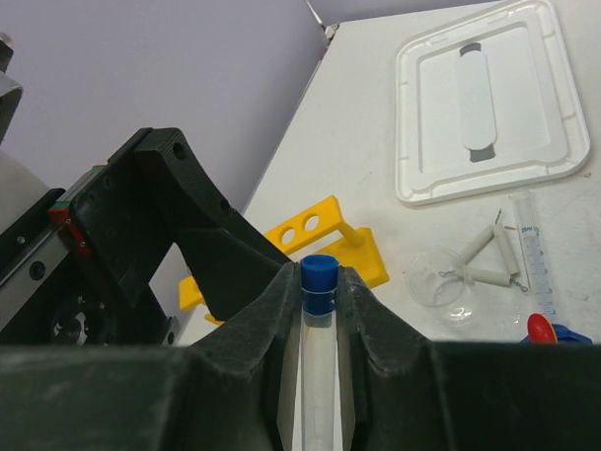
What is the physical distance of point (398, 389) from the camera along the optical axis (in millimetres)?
44

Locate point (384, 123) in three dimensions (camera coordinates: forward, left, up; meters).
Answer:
(0.608, -0.121, 0.146)

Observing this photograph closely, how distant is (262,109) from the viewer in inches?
29.87

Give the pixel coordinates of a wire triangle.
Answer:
(489, 256)

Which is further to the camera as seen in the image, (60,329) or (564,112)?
(564,112)

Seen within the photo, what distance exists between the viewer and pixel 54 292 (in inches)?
5.79

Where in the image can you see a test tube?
[318,375]

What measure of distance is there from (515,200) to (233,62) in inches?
19.04

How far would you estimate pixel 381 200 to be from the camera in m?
0.549

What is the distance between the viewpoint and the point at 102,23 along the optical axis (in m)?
0.537

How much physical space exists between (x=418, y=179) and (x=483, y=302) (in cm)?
17.5

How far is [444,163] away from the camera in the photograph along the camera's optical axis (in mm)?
519

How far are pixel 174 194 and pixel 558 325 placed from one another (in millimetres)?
328

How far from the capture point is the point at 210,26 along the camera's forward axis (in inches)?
25.65

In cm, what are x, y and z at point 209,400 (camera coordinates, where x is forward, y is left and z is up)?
(4.3, 0.9, -1.7)

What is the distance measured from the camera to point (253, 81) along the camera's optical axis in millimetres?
733

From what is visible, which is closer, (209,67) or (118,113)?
(118,113)

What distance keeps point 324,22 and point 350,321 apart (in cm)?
84.1

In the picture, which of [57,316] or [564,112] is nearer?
[57,316]
